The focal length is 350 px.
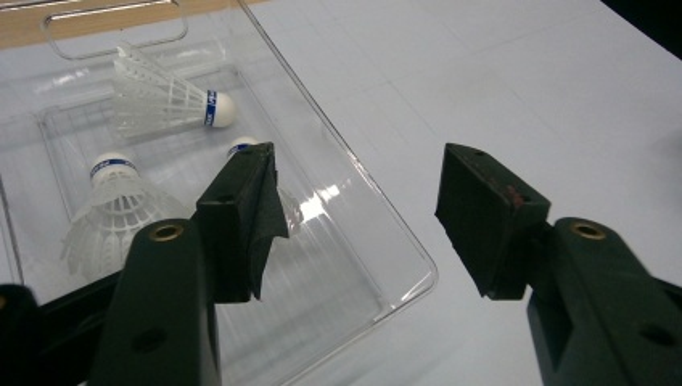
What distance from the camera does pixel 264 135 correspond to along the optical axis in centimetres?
28.1

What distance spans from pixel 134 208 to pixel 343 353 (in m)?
0.159

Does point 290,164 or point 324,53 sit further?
point 324,53

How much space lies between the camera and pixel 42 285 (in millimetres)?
200

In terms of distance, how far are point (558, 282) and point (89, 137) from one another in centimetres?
29.9

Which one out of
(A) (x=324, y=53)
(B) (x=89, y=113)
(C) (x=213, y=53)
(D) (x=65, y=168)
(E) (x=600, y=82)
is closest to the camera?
(D) (x=65, y=168)

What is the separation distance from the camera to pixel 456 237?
10.2 centimetres

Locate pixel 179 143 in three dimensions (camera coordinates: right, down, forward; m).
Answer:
(-0.123, -0.038, 0.263)

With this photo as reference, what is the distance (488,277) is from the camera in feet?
0.285

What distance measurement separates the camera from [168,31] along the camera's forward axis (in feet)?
1.059

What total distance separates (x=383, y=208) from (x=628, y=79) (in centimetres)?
37.4

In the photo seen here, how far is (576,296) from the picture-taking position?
0.062 metres

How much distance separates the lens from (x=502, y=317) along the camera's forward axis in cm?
23.9

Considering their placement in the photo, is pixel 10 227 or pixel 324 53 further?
pixel 324 53

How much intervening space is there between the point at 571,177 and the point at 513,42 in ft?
0.627

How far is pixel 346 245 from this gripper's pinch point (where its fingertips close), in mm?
144

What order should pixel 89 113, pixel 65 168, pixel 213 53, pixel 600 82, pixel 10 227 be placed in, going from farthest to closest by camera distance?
pixel 600 82
pixel 213 53
pixel 89 113
pixel 65 168
pixel 10 227

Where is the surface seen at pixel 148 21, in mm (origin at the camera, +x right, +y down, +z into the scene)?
(-181, -161, 325)

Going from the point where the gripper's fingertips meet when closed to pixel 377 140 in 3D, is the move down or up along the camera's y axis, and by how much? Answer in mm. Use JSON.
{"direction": "up", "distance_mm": 41}

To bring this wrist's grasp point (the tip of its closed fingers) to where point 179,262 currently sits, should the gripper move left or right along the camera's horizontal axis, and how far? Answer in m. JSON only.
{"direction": "left", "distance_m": 0.036}

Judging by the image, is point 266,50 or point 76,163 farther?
point 266,50

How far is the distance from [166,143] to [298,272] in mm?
140

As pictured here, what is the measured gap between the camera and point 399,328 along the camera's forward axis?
22.3 cm

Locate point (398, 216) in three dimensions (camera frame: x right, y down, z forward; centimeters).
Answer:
(4.3, 1.7, 26.4)

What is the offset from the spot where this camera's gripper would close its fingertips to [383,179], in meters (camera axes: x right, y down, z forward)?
(0.029, -0.007, 0.173)

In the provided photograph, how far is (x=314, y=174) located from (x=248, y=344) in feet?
0.420

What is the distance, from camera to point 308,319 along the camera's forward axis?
0.710 ft
